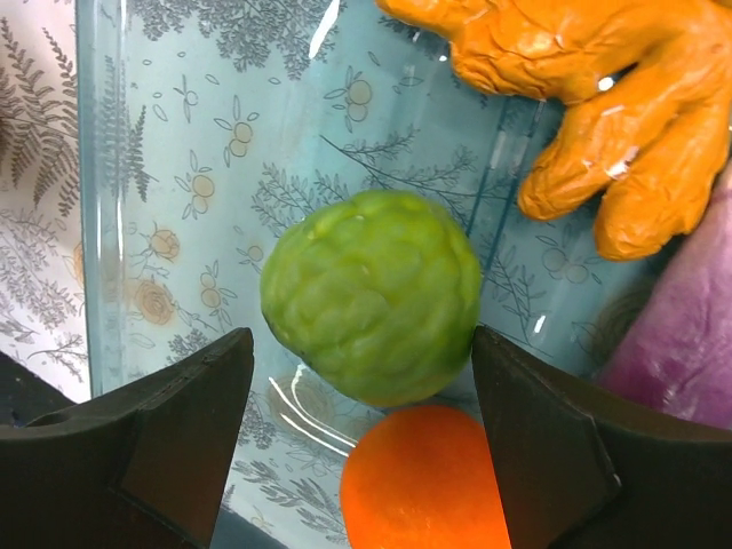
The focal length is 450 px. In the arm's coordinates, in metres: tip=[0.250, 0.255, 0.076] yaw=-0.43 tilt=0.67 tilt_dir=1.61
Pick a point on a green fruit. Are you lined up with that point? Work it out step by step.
Green fruit: at (370, 288)
Spot straight below the gripper: (362, 337)
Offset right in the picture: about 0.005 m
Offset up in the picture: about 0.019 m
Picture right, in the arm's axes = (cos(yaw), sin(yaw)) = (cos(-0.43), sin(-0.43)) = (0.909, -0.417)
Picture up, in the arm's axes = (-sin(yaw), cos(yaw)) = (0.417, 0.909)
Move = offset right * picture right + offset up * picture up = 0.005 * (0.909, -0.417) + 0.019 * (0.417, 0.909) = (0.012, 0.015) m
New position = tip + move = (0.250, 0.255) + (0.012, 0.015) = (0.262, 0.270) m
Length of the move = sqrt(0.012^2 + 0.015^2) = 0.019 m
Lined up (within 0.02 m)? 0.019 < 0.02, so yes
